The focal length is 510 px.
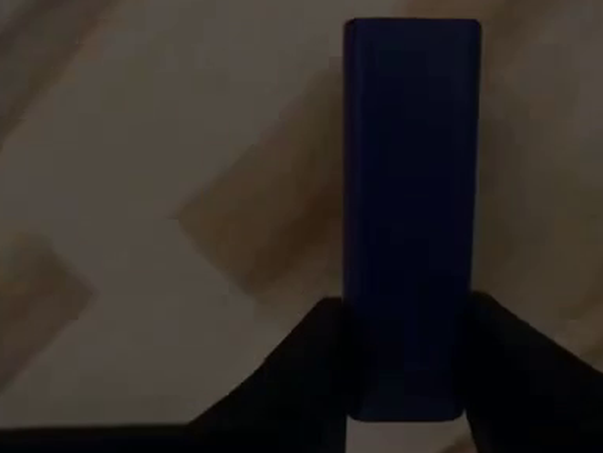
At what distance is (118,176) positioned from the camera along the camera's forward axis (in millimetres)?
130

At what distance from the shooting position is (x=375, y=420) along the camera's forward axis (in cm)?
9.6

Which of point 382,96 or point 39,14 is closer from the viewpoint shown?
point 382,96

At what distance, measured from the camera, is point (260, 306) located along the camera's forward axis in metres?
0.132

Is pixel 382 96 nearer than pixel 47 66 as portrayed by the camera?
Yes

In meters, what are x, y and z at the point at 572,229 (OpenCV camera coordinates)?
(0.066, 0.001, 0.117)

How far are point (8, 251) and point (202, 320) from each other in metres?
0.053

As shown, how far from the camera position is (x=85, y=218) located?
134 millimetres

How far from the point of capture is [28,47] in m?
0.127

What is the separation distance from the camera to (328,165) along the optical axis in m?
0.122

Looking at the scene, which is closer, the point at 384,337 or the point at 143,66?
the point at 384,337

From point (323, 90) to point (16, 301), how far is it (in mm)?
98

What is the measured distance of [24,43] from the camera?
0.127 meters

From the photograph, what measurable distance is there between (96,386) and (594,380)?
12.6 centimetres

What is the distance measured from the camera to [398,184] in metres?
0.088

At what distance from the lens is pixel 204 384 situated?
0.139 m

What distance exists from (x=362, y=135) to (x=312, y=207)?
39 millimetres

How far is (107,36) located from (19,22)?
21 millimetres

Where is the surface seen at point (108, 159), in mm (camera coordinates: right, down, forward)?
(-47, -16, 130)

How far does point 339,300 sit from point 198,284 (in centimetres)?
4.7

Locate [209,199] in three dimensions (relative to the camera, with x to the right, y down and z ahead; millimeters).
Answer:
(-22, -7, 128)
